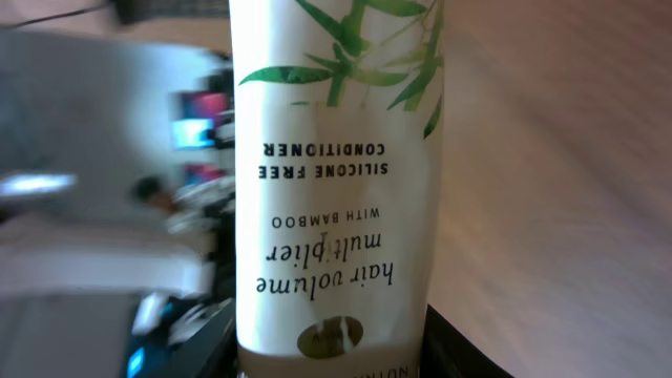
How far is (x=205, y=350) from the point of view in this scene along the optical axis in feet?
0.205

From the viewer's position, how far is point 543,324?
6.52 inches

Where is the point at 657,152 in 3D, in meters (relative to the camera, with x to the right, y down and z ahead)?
(0.117, -0.012, 0.121)

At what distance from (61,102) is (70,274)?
13.321 ft

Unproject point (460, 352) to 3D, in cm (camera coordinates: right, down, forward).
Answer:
(2.3, 3.0, 6.2)

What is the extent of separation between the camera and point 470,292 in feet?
0.709

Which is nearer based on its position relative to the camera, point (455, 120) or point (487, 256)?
point (487, 256)

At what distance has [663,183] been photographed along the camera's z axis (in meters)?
0.120

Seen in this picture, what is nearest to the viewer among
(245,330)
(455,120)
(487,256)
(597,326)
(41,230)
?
(245,330)

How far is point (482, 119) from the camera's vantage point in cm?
20.6

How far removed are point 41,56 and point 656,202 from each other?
14.604ft

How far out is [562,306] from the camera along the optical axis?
15.6 centimetres

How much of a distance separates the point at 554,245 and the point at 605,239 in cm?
2.4

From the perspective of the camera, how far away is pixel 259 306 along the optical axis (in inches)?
2.69

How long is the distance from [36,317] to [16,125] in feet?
6.429

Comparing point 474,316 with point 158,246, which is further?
point 158,246

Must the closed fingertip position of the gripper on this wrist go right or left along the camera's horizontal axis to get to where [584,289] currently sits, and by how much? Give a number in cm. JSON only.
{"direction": "right", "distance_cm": 11.0}

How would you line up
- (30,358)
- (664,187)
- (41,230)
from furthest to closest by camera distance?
1. (30,358)
2. (41,230)
3. (664,187)

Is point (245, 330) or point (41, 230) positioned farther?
point (41, 230)

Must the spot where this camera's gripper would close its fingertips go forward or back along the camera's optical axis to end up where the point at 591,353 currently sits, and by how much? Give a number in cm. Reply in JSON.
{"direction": "forward", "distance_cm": 4.9}

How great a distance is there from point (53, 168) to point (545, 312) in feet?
14.826

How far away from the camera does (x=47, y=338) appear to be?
11.381ft

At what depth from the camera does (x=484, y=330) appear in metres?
0.204

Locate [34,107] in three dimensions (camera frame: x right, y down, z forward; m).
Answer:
(-2.956, -0.791, 3.335)

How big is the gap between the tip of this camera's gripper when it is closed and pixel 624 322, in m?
0.121

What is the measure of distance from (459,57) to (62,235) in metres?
0.391

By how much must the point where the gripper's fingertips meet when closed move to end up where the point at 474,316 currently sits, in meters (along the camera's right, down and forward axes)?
(0.089, 0.046, 0.118)
